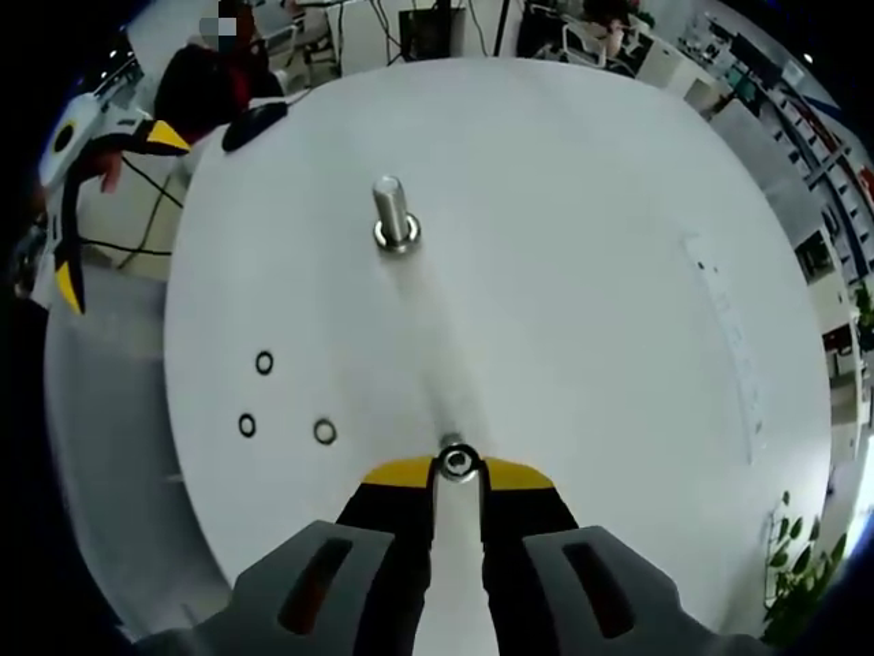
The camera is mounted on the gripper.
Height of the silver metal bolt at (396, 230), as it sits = 2.6 in
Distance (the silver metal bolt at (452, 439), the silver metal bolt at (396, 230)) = 5.7 in
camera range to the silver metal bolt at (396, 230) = 7.4 in
